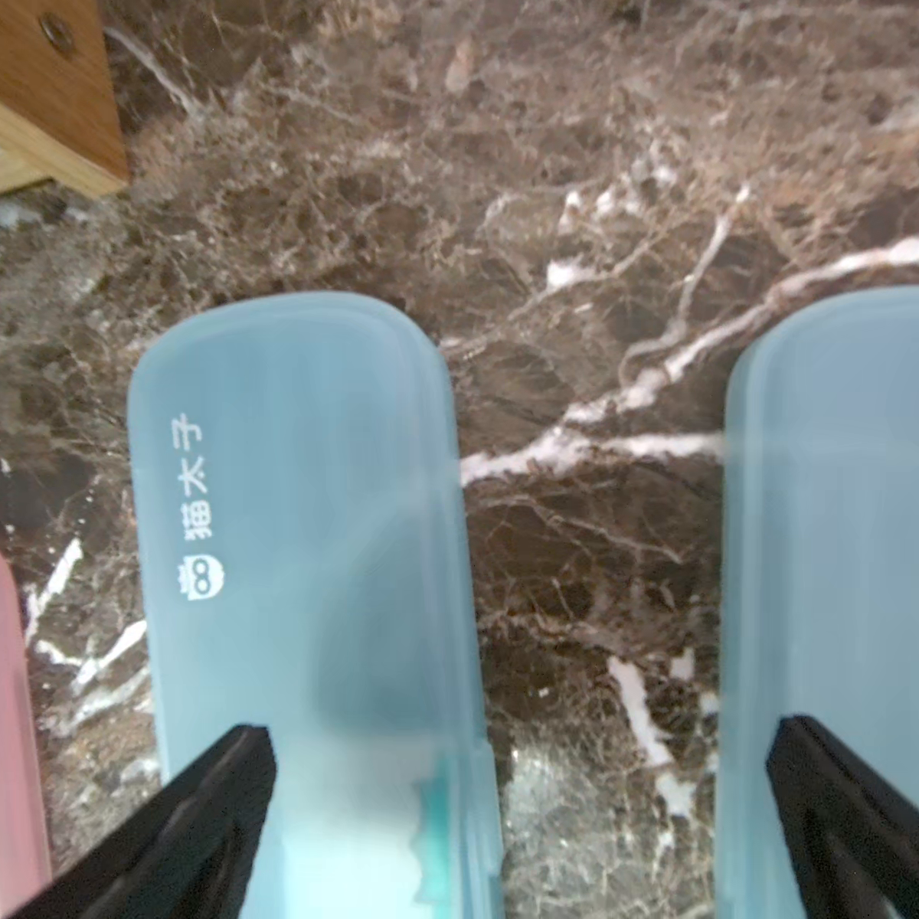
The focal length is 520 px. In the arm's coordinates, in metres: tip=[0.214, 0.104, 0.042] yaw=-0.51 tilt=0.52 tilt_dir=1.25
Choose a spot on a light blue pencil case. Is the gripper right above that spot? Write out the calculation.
Light blue pencil case: pixel (299, 596)
Spot straight below the gripper: (547, 688)
Gap right in the picture: about -0.060 m
Gap up in the picture: about 0.021 m
Picture right, in the arm's axes = (cos(yaw), sin(yaw)) = (cos(-0.51), sin(-0.51)) = (0.873, -0.488)
Picture up, in the arm's axes = (-sin(yaw), cos(yaw)) = (0.488, 0.873)
Move = gap right * picture right + gap up * picture up = -0.060 * (0.873, -0.488) + 0.021 * (0.488, 0.873) = (-0.042, 0.048) m
Goal = tip + move = (0.214, 0.104) + (-0.042, 0.048) = (0.172, 0.152) m
Length of the move = sqrt((-0.042)^2 + 0.048^2) = 0.064 m
Lined up (within 0.02 m)? 0.064 >= 0.02, so no
